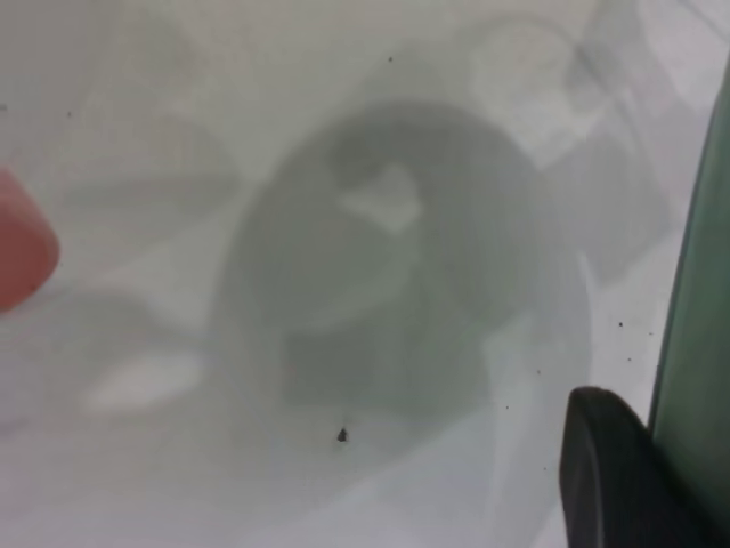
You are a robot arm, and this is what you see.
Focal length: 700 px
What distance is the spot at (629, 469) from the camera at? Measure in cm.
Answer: 9.9 cm.
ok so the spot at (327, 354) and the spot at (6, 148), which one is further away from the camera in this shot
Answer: The spot at (327, 354).
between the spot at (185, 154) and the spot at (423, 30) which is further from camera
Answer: The spot at (423, 30).
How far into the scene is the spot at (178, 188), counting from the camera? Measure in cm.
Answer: 23.6 cm.
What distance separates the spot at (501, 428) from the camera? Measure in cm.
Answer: 29.7 cm.
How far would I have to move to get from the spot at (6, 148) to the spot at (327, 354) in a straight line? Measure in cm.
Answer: 12.4 cm.
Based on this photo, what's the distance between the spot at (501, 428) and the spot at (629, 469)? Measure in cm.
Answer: 20.2 cm.
